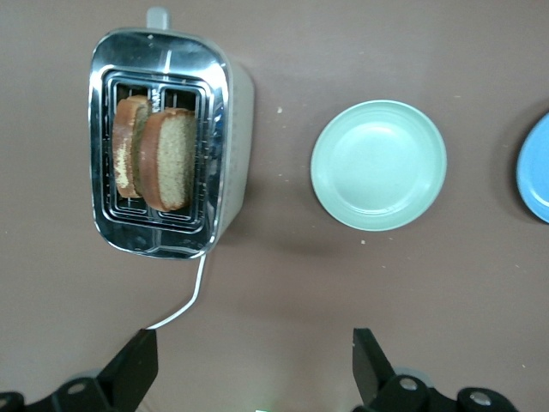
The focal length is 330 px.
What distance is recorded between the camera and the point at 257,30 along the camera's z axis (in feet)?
1.590

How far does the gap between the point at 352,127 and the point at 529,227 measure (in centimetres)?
33.1

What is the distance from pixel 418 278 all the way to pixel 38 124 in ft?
2.265

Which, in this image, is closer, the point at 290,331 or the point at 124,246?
the point at 124,246

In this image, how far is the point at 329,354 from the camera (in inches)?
24.54

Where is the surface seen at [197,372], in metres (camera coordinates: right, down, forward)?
(-0.159, 0.324, 0.660)

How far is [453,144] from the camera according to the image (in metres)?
0.506

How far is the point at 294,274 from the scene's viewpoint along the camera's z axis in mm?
584

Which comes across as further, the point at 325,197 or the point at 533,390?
the point at 533,390

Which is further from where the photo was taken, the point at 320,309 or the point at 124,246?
the point at 320,309

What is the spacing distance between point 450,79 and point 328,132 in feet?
0.631

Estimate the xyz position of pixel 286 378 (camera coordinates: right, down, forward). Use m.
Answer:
(0.018, 0.329, 0.646)

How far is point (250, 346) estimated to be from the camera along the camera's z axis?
0.633m

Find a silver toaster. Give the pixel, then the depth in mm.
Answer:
[219,129], 349 mm

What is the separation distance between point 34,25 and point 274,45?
371 mm

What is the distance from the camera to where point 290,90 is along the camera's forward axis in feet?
1.652

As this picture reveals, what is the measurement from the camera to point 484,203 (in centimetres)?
52.5

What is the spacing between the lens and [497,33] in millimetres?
462
